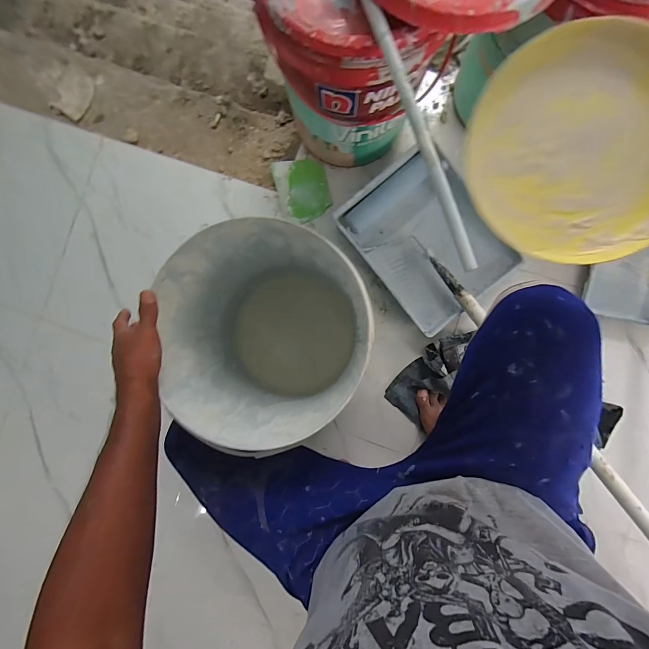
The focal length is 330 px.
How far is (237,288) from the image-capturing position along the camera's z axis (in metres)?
0.672

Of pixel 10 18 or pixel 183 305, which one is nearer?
pixel 183 305

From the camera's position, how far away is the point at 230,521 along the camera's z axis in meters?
0.505

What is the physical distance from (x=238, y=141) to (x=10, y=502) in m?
1.205

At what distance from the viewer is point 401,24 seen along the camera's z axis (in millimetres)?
409

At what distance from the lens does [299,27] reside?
1.399 feet

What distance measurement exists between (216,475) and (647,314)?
929 millimetres

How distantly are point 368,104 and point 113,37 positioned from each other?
1.068 metres

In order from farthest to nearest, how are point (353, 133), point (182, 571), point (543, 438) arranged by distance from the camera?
point (182, 571) > point (353, 133) > point (543, 438)

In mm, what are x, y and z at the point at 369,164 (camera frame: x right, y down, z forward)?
(109, -391, 799)

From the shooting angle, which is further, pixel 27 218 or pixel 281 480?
pixel 27 218

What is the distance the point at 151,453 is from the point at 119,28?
4.480ft

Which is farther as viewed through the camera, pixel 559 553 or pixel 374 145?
pixel 374 145

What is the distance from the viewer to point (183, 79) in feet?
3.389

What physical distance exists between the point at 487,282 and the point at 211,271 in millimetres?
581

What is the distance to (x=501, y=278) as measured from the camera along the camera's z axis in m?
0.712

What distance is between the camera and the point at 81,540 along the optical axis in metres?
0.301

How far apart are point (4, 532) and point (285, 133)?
1.392 metres

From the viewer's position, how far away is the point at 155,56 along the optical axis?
1.043 meters

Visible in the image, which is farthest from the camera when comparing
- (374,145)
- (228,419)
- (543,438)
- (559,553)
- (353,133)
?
(374,145)

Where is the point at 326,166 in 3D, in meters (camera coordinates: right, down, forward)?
(0.006, -0.385, 0.798)

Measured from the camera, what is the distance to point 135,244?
850mm

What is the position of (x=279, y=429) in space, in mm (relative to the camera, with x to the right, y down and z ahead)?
(-69, 159, 499)
